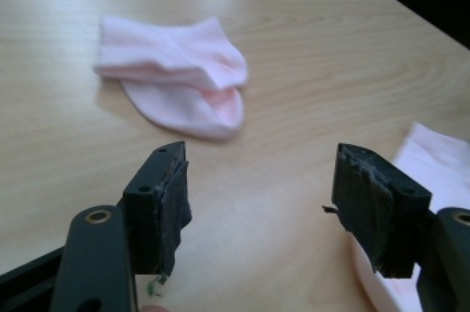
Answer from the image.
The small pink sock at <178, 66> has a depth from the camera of 6.3 inches.
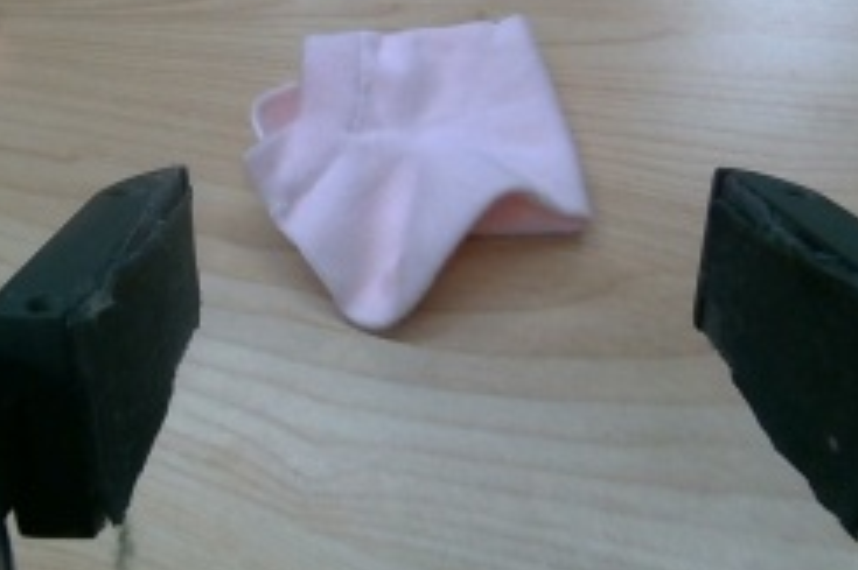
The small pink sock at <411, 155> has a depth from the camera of 8.6 inches.
